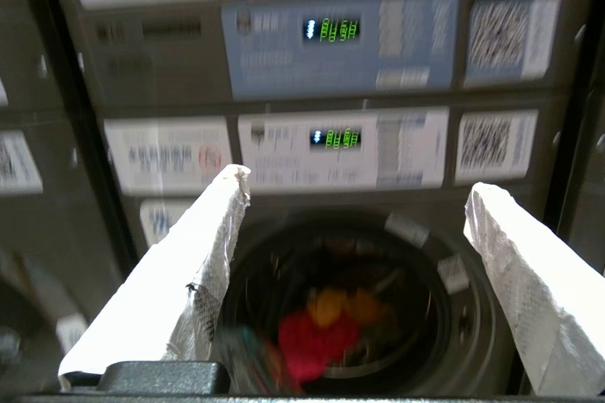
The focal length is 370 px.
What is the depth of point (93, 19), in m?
0.42
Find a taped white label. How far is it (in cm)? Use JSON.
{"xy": [171, 150], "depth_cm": 48.7}
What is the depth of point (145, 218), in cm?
54.2
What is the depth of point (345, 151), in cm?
47.2
